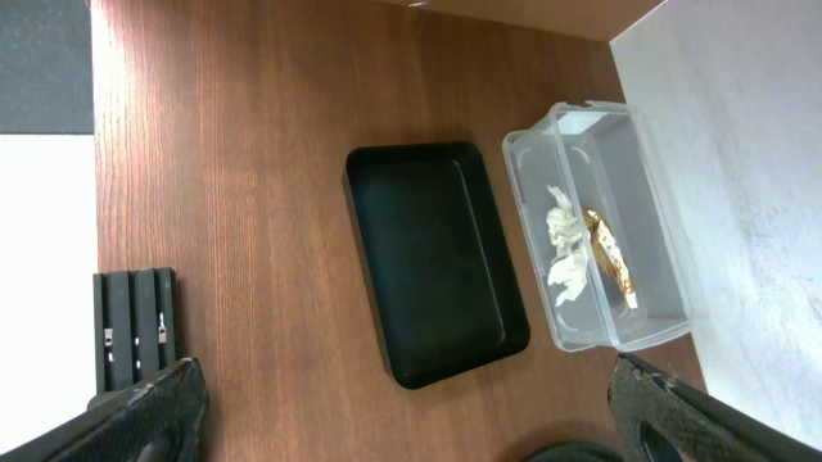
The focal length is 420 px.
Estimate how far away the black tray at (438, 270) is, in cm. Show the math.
True span ≈ 28.0 cm
Opposite edges: (402, 146), (464, 370)
Span in the image = √((464 − 402)² + (370 − 146)²) = 232 px
Distance = focal length × true span ÷ span in the image = 420 × 28.0 ÷ 232 = 50.7 cm
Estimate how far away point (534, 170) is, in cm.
60.7
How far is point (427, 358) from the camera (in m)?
0.481
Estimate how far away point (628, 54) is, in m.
0.754
